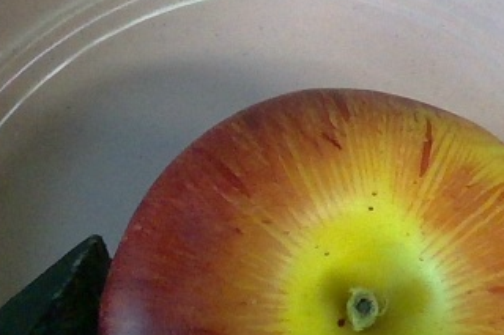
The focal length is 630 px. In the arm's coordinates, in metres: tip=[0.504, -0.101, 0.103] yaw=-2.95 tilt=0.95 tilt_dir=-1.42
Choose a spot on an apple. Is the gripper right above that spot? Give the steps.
Apple: at (347, 296)
Spot straight below the gripper: (358, 244)
Offset right in the picture ≈ -0.005 m
Offset up in the picture ≈ -0.012 m
Picture right, in the arm's axes = (cos(yaw), sin(yaw)) = (cos(-2.95), sin(-2.95)) = (-0.982, -0.190)
Picture up, in the arm's axes = (-sin(yaw), cos(yaw)) = (0.190, -0.982)
Move = offset right × picture right + offset up × picture up = -0.005 × (-0.982, -0.190) + (-0.012) × (0.190, -0.982) = (0.003, 0.013) m
New position = tip + move = (0.504, -0.101) + (0.003, 0.013) = (0.507, -0.088) m
Distance to move = √(0.003² + 0.013²) = 0.013 m
Lined up (within 0.02 m)? 0.013 < 0.02, so yes
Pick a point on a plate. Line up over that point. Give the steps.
Plate: at (5, 126)
Spot straight below the gripper: (358, 244)
Offset right in the picture ≈ -0.073 m
Offset up in the picture ≈ 0.030 m
Picture right, in the arm's axes = (cos(yaw), sin(yaw)) = (cos(-2.95), sin(-2.95)) = (-0.982, -0.190)
Picture up, in the arm's axes = (-sin(yaw), cos(yaw)) = (0.190, -0.982)
Move = offset right × picture right + offset up × picture up = -0.073 × (-0.982, -0.190) + 0.030 × (0.190, -0.982) = (0.077, -0.016) m
New position = tip + move = (0.504, -0.101) + (0.077, -0.016) = (0.581, -0.117) m
Distance to move = √(0.077² + (-0.016)²) = 0.079 m
Already lined up (within 0.02 m)? 0.079 ≥ 0.02, so no
